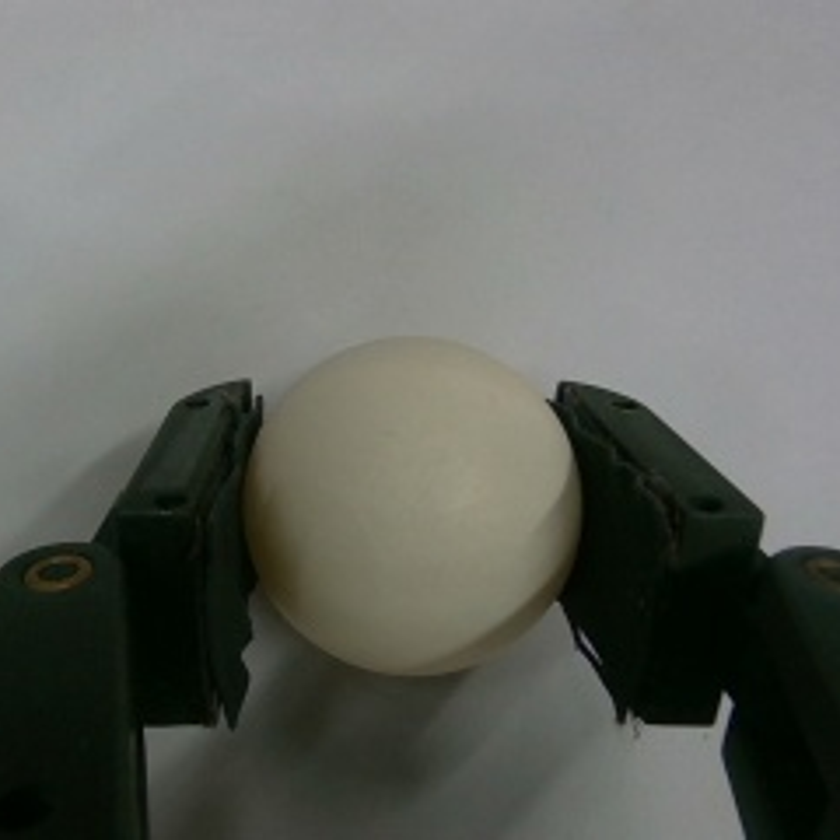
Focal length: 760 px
Ignore everything else; how wide is the ball, in mm? Tell me briefly.
Roughly 33 mm.
From where this photo was taken, how far away is the ball, in mm? Tell me briefly.
Around 67 mm.
